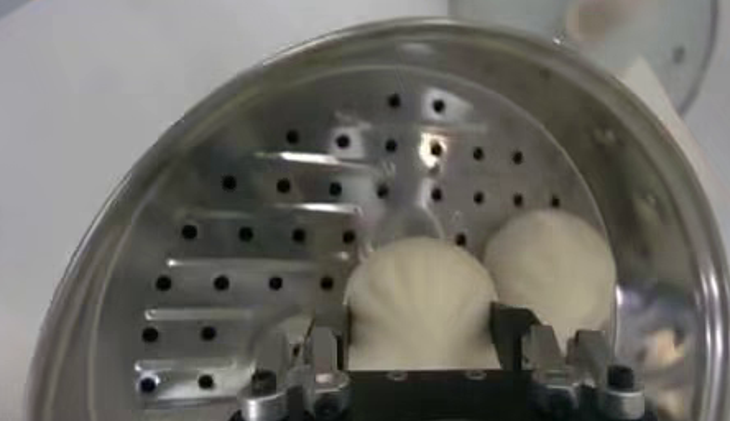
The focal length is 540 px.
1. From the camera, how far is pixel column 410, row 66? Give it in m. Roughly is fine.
about 0.27 metres
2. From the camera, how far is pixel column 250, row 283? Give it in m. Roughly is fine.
about 0.26 metres
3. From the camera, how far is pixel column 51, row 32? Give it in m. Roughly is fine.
about 0.36 metres
